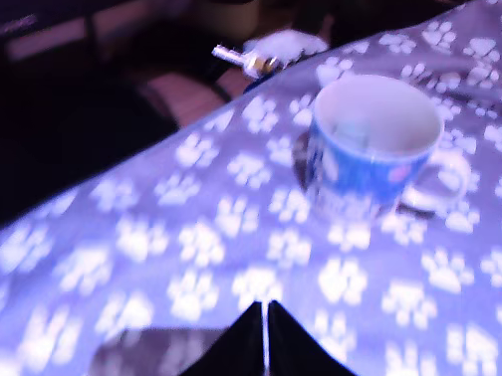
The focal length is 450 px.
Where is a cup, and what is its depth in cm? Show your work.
Location: (376, 129)
Edges: (385, 214), (393, 79)
Span in the image = √((393 − 385)² + (214 − 79)²) = 135 px
Actual span ≈ 9.3 cm
Depth = focal length × actual span / span in the image = 450 × 9.3 / 135 = 31.0 cm
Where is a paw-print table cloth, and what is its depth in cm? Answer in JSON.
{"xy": [438, 306], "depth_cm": 29.2}
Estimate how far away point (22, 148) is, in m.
0.351
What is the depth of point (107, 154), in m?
0.354
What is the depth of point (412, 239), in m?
0.323
